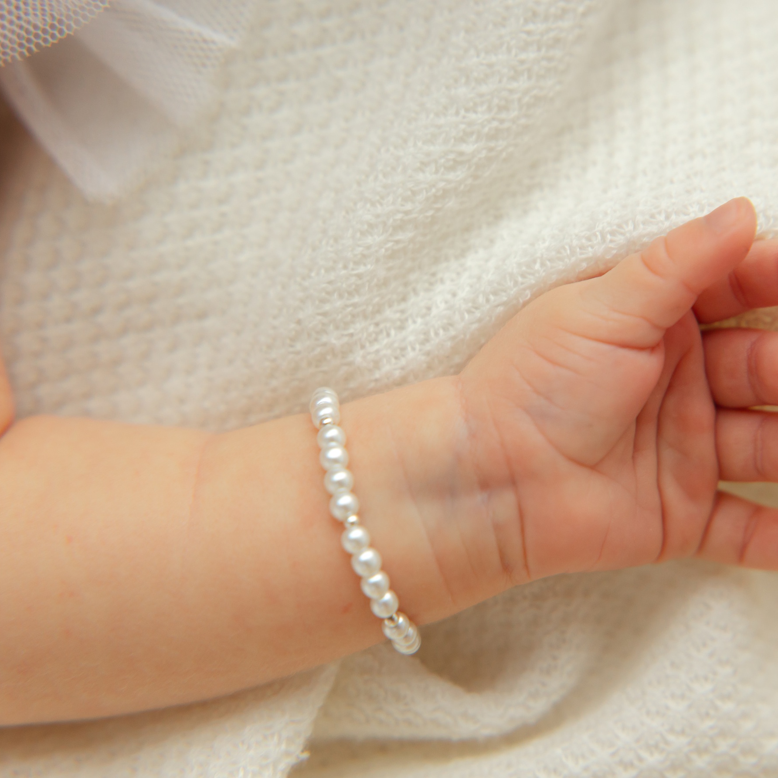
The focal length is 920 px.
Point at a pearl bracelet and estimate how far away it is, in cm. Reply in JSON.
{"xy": [353, 526], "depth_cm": 13.4}
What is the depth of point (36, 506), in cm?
13.6
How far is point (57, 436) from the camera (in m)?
0.144
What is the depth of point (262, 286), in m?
0.156
